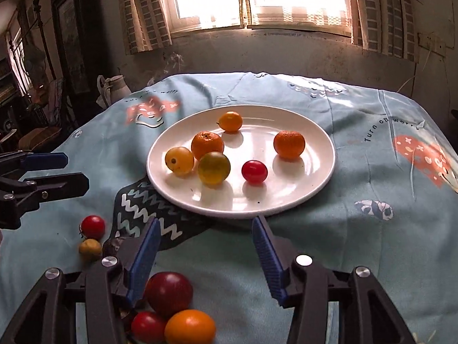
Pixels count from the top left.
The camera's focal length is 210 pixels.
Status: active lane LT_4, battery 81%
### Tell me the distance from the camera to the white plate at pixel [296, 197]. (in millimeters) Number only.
199

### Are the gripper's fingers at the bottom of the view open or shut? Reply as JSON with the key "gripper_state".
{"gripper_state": "open"}

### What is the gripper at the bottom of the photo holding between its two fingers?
Nothing

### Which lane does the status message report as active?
LT_4

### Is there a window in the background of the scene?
Yes, there is a bright window at the back of the room.

